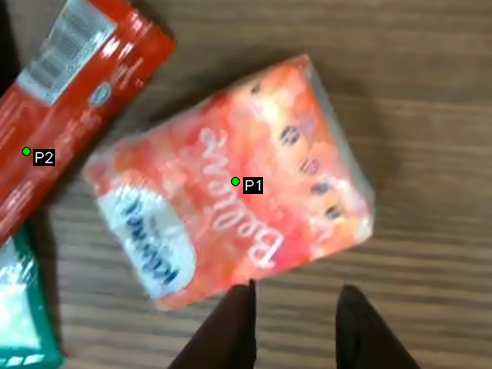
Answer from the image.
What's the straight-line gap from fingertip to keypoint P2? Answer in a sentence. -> That's about 106 mm.
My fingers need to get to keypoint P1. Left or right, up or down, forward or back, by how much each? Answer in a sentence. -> It's 16 mm left, 8 mm up and 37 mm forward.
